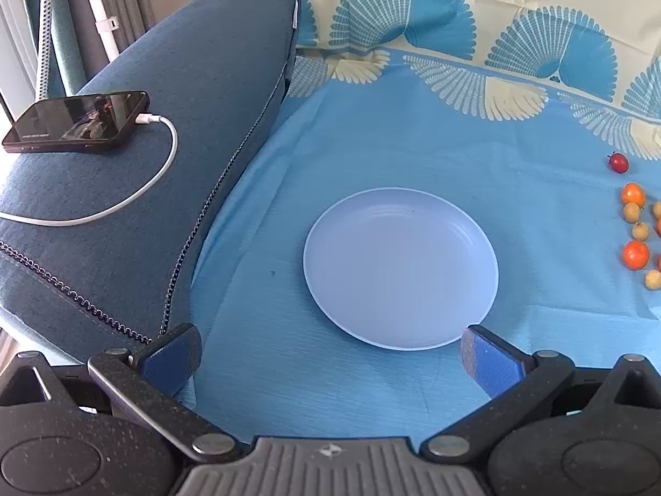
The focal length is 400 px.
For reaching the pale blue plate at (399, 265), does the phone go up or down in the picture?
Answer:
down
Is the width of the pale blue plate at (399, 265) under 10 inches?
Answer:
yep
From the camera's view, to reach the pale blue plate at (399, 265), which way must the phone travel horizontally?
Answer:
right
